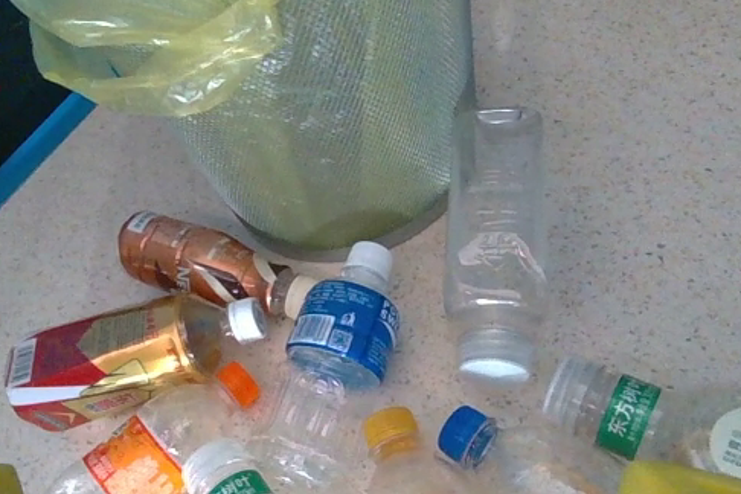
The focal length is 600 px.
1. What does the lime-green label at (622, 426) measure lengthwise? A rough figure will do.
Along its longest axis, the lime-green label at (622, 426) measures 4 centimeters.
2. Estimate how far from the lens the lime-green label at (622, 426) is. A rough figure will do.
The range from the camera to the lime-green label at (622, 426) is 29 centimeters.
